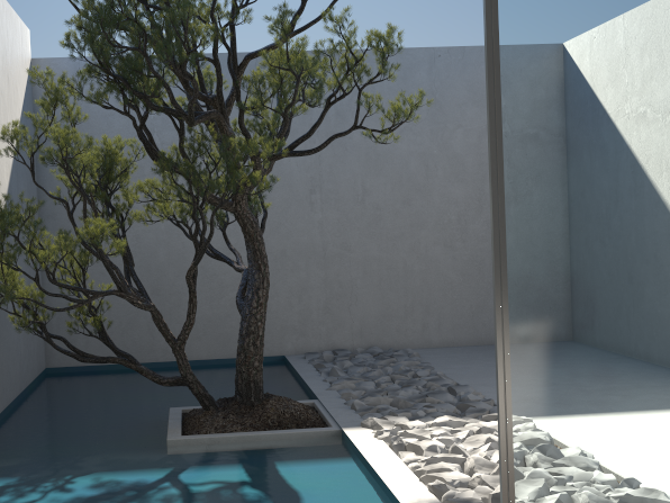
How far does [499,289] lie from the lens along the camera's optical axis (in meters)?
3.23

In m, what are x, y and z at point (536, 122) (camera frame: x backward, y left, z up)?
(-3.25, -0.64, 0.41)

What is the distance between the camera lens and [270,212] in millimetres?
8997

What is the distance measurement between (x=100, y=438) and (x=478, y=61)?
5190 mm

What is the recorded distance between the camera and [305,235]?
9.05 m

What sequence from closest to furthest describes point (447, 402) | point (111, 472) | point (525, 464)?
1. point (525, 464)
2. point (111, 472)
3. point (447, 402)

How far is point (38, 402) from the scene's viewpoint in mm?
7218

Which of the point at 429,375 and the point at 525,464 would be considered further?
the point at 429,375

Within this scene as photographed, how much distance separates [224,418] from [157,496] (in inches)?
53.6

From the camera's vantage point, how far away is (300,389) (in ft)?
24.4

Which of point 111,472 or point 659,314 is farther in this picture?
point 111,472

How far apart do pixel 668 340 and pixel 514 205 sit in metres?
0.68

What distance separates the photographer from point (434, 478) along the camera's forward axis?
14.7 feet

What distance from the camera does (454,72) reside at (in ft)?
30.3

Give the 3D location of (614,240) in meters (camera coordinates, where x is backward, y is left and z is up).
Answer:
(-3.29, -0.90, 0.04)

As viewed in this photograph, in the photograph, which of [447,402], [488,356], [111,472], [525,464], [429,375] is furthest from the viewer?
[488,356]

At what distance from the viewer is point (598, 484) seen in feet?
10.8

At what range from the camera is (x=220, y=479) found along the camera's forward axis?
4837mm

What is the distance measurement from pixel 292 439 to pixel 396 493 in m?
1.46

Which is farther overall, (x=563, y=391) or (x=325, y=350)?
(x=325, y=350)

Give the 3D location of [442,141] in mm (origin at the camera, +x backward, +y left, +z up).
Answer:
(-9221, -979, 1010)

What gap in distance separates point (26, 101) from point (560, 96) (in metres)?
6.07

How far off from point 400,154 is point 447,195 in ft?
1.89
